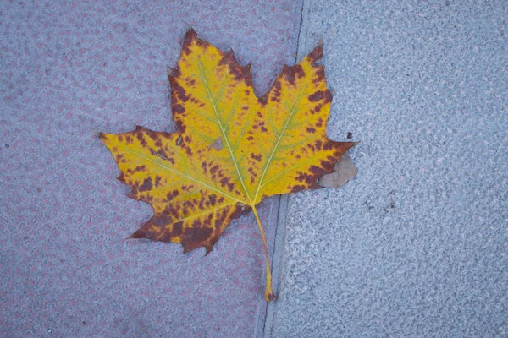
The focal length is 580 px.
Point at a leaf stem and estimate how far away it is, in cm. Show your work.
Location: (267, 262)
Endpoints: (255, 205), (272, 300)
Span in the image = √((272 - 255)² + (300 - 205)²) = 97 px
True span ≈ 6.5 cm
Distance = focal length · true span / span in the image = 580 · 6.5 / 97 = 38.9 cm
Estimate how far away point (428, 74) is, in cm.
40.8
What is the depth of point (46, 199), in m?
0.410
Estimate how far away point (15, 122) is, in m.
0.413
